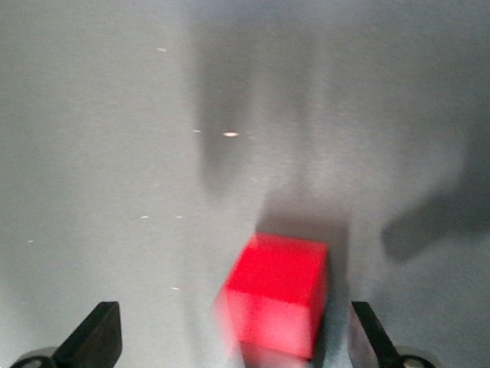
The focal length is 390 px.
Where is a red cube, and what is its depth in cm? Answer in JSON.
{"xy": [273, 298], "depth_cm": 14.0}
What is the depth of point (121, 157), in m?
0.177
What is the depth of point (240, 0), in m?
0.122
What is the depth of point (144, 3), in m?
0.133
